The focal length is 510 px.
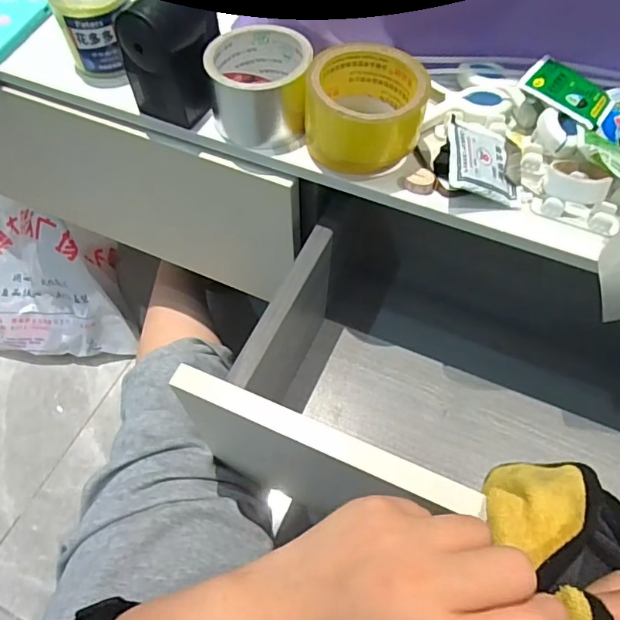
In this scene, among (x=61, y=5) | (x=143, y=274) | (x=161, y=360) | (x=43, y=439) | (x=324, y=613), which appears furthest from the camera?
(x=143, y=274)

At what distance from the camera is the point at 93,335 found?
2.661 feet

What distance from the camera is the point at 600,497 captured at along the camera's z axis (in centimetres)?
31.2

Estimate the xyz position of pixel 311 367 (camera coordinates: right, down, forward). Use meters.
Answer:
(0.001, 0.063, 0.561)

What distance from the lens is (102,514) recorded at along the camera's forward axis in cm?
45.5

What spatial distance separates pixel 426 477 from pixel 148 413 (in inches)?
12.85

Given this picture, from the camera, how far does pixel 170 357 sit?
2.053 feet

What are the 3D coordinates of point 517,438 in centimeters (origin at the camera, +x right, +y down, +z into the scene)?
(21.1, 13.1, 52.0)

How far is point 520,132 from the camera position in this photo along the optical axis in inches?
18.14

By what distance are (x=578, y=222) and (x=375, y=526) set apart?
31.2 centimetres

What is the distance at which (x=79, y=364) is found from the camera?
0.861 m

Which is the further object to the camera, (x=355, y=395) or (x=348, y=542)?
(x=355, y=395)

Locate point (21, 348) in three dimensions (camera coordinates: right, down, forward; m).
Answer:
(-0.466, 0.062, 0.824)

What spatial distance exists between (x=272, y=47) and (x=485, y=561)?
436mm

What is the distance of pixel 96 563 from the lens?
40.9cm

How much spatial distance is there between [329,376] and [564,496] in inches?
11.00

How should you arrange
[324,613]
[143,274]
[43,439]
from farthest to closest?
[143,274] > [43,439] > [324,613]

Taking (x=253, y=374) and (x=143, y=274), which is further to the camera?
(x=143, y=274)

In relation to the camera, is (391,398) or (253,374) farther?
(391,398)

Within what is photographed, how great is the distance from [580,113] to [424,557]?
1.280 feet

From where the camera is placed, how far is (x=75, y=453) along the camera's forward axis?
30.68 inches

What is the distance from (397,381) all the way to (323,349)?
88mm

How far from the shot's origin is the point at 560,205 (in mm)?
398
